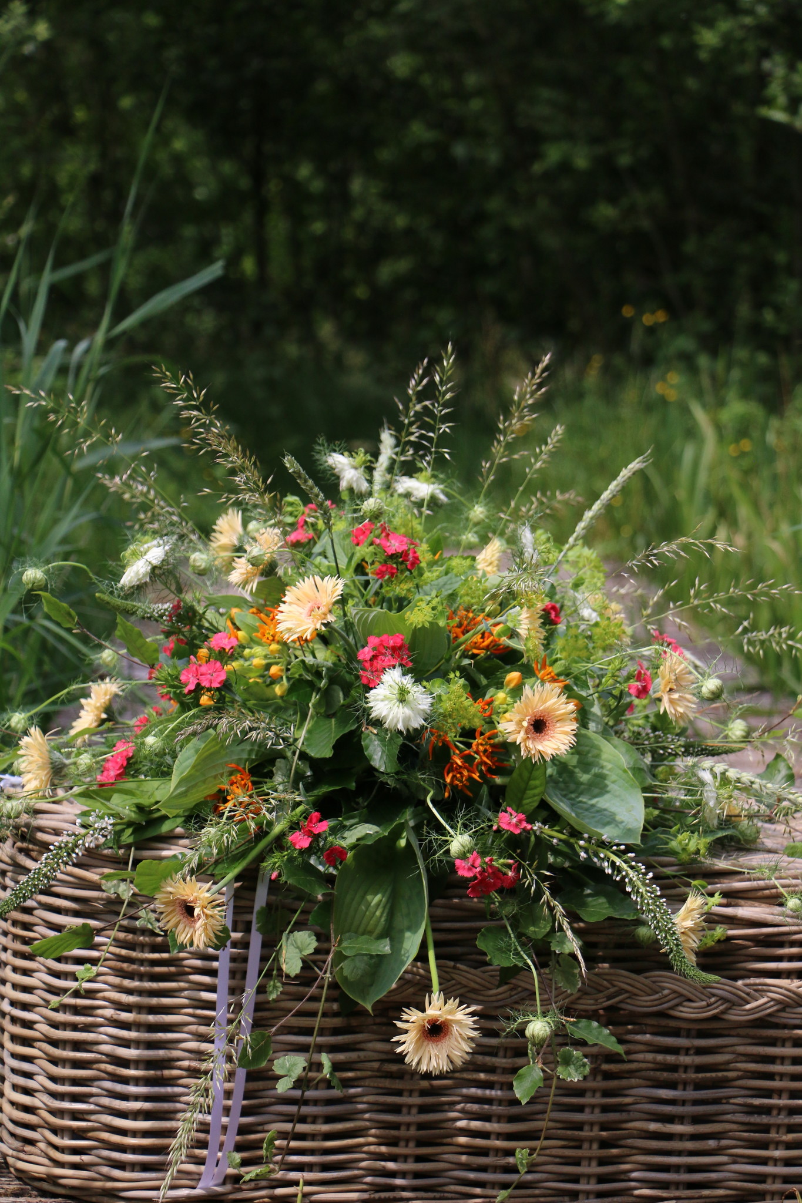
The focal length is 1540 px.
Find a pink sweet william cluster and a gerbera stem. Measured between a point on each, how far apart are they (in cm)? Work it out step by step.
Pink sweet william cluster: at (389, 547), depth ≈ 156.1 cm
Gerbera stem: at (432, 955), depth ≈ 143.5 cm
Gap across the image ≈ 38.7 cm
Depth gap = 156.1 − 143.5 = 12.6 cm
Straight-line distance = √(gap across the image² + depth gap²) = √(38.7² + 12.6²) = 40.7 cm
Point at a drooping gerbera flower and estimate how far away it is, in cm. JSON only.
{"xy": [436, 1035], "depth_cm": 141.6}
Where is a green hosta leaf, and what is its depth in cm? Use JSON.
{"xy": [378, 912], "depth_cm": 146.8}
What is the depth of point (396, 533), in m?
1.608
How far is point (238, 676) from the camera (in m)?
1.579
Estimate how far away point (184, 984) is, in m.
1.550
